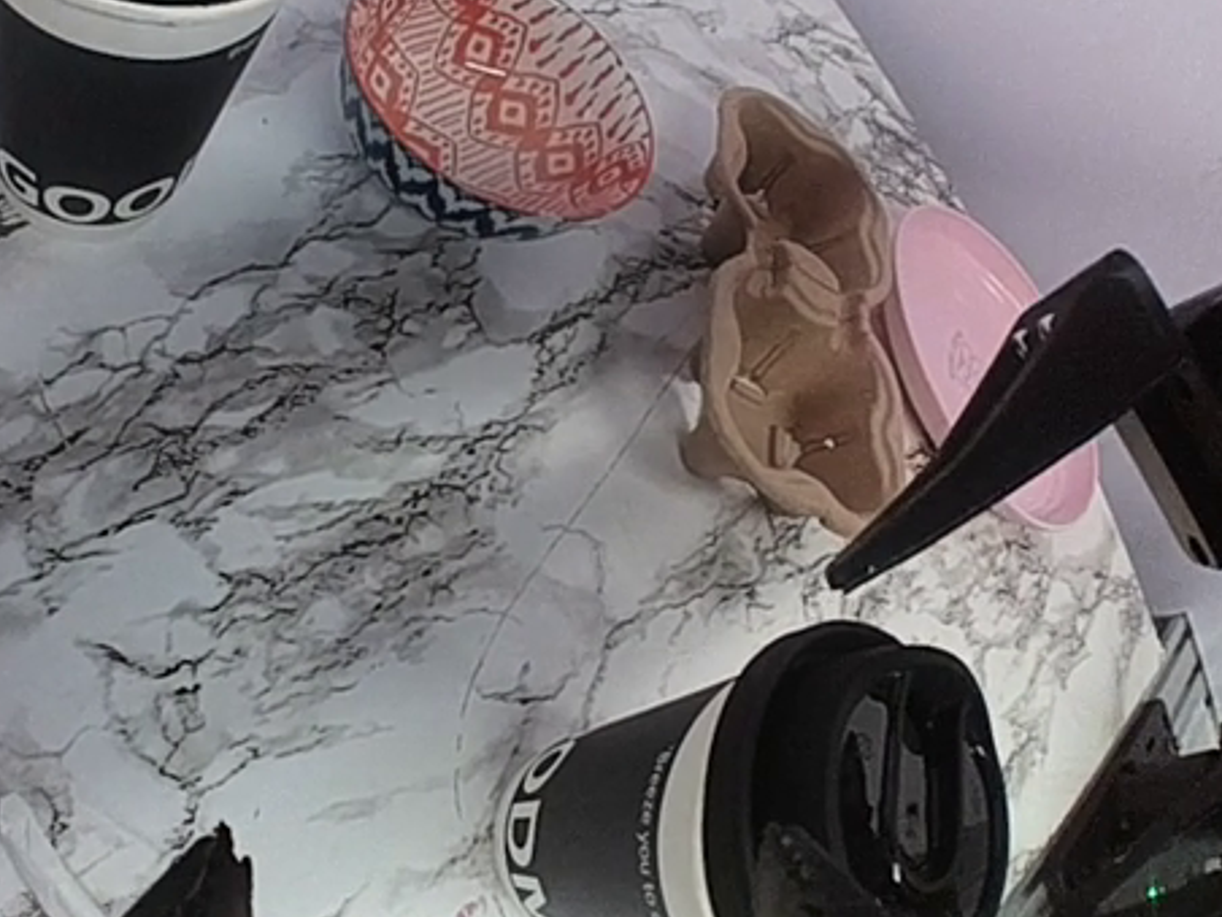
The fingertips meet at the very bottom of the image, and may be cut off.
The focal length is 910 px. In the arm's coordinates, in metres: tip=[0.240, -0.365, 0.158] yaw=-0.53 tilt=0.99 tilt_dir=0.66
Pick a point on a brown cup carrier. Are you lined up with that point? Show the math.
Brown cup carrier: at (804, 401)
Where the gripper would land if it went straight down: (219, 842)
Error right in the picture: about 0.225 m
Error up in the picture: about 0.171 m
Picture right, in the arm's axes = (cos(yaw), sin(yaw)) = (cos(-0.53), sin(-0.53)) = (0.863, -0.506)
Picture up, in the arm's axes = (-sin(yaw), cos(yaw)) = (0.506, 0.863)
Move = error right * picture right + error up * picture up = 0.225 * (0.863, -0.506) + 0.171 * (0.506, 0.863) = (0.281, 0.034) m
Goal = tip + move = (0.240, -0.365) + (0.281, 0.034) = (0.521, -0.331) m
Distance to move = sqrt(0.281^2 + 0.034^2) = 0.283 m
Lined up (within 0.02 m)? 0.283 >= 0.02, so no
